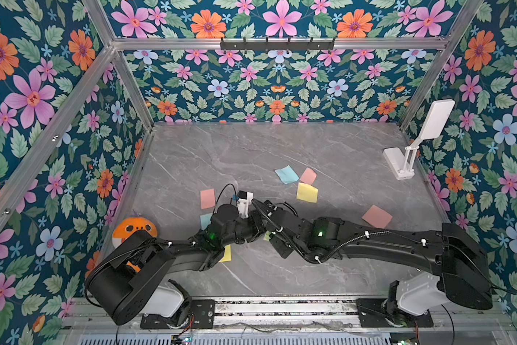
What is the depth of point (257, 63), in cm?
103.0
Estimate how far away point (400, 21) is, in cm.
90.4
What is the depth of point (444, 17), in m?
0.888
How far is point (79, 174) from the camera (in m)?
0.824
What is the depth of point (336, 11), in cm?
87.1
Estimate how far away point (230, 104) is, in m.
1.183
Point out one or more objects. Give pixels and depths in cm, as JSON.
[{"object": "black hook rail", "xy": [245, 45], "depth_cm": 93.6}, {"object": "white phone stand", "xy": [439, 111], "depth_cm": 81.6}]
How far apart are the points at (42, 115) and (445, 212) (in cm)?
133.8
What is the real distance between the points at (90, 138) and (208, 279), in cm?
59.3
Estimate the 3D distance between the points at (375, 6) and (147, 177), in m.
1.022
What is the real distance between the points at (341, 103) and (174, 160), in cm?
76.4
